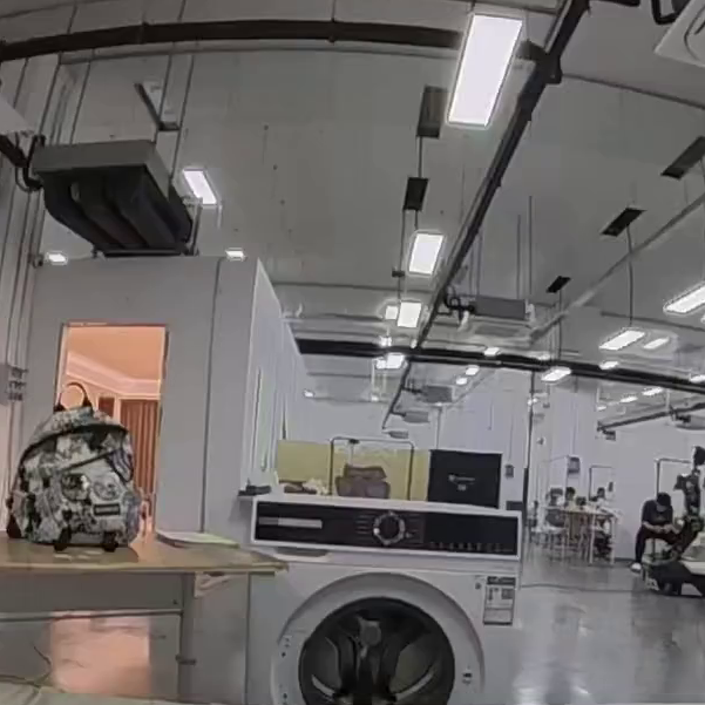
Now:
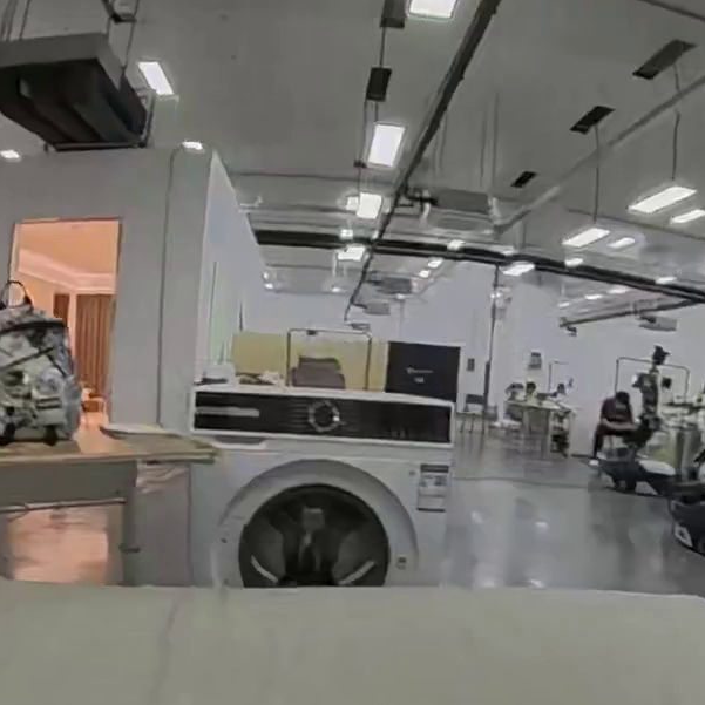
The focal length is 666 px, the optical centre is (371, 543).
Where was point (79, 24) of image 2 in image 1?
[126, 130]
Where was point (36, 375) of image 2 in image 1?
[95, 480]
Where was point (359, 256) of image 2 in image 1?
[398, 364]
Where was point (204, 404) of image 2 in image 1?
[265, 514]
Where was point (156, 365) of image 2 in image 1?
[201, 471]
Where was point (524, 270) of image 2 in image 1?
[561, 375]
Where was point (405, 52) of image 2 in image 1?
[441, 161]
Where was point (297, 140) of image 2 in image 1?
[337, 249]
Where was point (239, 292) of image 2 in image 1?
[282, 400]
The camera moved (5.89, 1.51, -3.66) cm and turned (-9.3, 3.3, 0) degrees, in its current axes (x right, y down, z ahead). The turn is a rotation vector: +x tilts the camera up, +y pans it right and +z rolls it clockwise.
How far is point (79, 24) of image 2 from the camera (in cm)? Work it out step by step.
Same point in image 1: (126, 130)
Lens distortion: too large to triangulate
Estimated depth ≈ 537.0 cm
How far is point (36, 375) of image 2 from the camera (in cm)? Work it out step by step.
Same point in image 1: (95, 480)
Lens distortion: too large to triangulate
Estimated depth ≈ 119.5 cm
